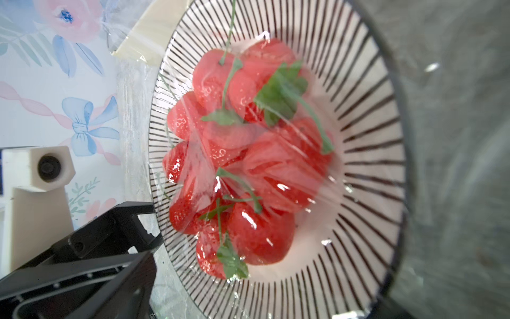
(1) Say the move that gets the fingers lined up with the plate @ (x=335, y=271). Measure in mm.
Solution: 47 to the right, 3 down
